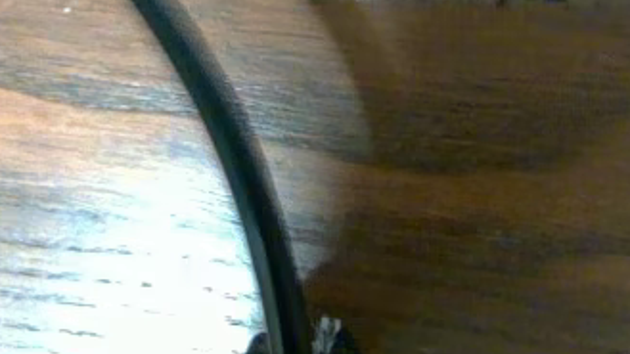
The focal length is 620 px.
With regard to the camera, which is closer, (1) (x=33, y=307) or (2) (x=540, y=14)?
(2) (x=540, y=14)

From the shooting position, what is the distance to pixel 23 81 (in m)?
0.10

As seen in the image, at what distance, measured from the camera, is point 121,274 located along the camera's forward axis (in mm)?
101

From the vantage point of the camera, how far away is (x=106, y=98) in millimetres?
95

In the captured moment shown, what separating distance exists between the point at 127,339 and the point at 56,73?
1.78 inches

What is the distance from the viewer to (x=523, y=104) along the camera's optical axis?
8.7cm

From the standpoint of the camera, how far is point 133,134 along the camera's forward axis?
96 mm

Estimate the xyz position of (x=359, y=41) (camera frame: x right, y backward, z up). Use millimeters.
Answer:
(6, -88, 19)

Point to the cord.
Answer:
(205, 115)

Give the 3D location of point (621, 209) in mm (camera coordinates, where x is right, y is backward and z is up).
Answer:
(42, -87, -4)

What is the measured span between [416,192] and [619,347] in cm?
3.7

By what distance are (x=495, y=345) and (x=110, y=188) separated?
2.53 inches

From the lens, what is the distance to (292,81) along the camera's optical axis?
3.57 inches

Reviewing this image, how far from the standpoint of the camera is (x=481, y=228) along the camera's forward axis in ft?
0.30

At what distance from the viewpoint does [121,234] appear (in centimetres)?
10.0
